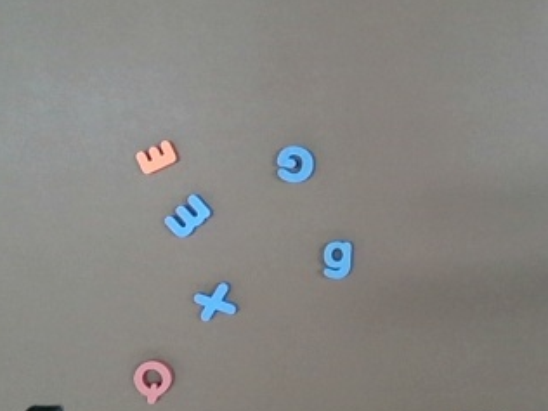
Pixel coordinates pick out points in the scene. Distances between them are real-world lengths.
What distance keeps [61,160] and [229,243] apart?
0.539ft

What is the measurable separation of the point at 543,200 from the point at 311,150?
0.21m

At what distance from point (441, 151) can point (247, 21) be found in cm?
20.4

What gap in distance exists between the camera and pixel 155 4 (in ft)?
1.91

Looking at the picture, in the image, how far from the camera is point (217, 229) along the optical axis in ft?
1.96

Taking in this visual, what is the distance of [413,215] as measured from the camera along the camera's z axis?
590mm

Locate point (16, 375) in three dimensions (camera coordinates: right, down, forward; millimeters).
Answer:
(-230, 152, 614)

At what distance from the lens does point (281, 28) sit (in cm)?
58.0

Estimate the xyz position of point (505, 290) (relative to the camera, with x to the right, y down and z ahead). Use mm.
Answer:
(208, 76, 593)

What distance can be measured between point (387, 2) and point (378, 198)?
17.1cm

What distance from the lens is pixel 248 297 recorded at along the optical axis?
60.1 centimetres

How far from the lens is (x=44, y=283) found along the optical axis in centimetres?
60.6

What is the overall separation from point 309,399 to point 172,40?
34.0 cm

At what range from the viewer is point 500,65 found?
22.70 inches

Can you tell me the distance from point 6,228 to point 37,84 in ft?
0.42

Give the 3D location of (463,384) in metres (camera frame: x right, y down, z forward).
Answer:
(0.172, 0.161, 0.602)

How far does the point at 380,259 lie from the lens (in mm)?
595

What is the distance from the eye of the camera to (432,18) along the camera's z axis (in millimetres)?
575
